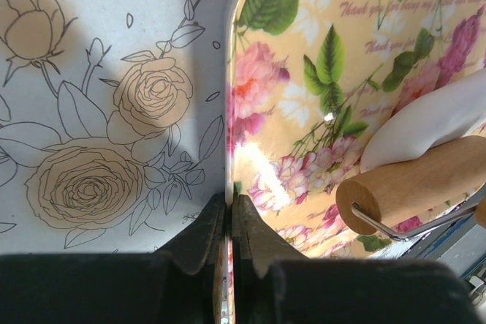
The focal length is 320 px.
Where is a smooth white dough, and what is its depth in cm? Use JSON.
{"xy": [452, 110], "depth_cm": 16.5}
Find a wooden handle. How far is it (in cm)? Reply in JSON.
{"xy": [403, 188], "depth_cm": 15.8}
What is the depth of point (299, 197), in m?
0.177
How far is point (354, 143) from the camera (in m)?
0.176
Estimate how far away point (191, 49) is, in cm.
10.4
